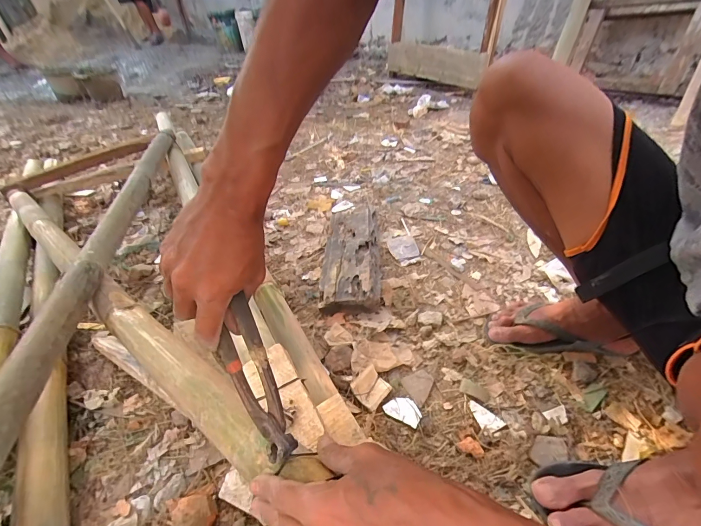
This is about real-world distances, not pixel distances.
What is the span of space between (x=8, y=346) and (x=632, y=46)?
262.5 centimetres

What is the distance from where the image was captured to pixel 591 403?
53.2 centimetres

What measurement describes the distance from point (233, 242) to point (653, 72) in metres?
2.297

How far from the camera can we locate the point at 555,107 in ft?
1.426

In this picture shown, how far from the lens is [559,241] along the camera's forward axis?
512mm

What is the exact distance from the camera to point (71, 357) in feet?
2.246

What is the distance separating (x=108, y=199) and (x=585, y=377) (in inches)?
59.09

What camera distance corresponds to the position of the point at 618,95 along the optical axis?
67.49 inches

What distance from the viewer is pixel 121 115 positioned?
7.094 feet

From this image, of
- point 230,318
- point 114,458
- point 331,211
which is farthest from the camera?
point 331,211

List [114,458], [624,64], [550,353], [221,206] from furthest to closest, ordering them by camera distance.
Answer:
[624,64], [550,353], [114,458], [221,206]

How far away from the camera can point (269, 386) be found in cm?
31.2

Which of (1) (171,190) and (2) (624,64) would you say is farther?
(2) (624,64)

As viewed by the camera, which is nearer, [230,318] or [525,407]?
[230,318]

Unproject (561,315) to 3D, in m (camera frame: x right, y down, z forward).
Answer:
(0.363, 0.091, 0.587)

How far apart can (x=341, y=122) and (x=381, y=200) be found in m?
0.733

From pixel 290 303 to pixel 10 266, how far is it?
25.45 inches

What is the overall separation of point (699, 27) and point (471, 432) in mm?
2002

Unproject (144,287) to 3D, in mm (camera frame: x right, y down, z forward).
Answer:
(-516, 62, 856)

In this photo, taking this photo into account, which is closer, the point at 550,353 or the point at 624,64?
the point at 550,353

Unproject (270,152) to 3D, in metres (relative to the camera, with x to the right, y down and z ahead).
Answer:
(-0.070, -0.097, 0.299)

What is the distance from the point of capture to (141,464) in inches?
20.07

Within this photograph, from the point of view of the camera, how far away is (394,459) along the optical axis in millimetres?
261
